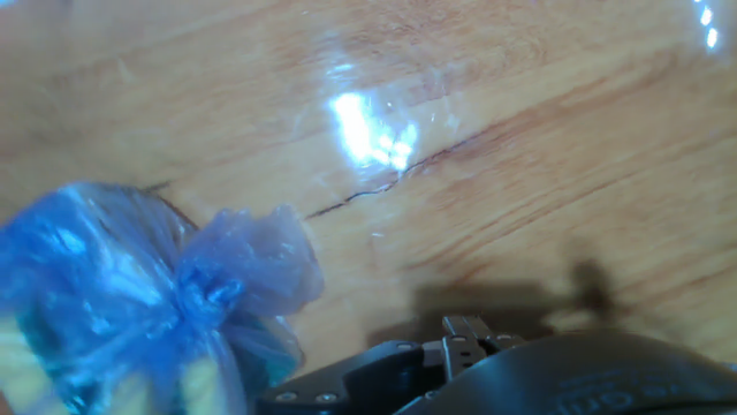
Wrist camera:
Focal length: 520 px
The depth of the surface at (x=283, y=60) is 39.6 centimeters.
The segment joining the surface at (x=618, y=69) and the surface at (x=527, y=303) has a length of 18.6 centimeters.
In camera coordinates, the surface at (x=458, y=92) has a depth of 39.1 centimeters.
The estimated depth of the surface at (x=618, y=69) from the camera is 38.7 centimeters.
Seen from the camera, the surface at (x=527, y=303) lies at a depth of 39.1 centimeters.
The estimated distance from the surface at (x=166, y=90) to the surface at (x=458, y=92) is 22.3 centimeters.
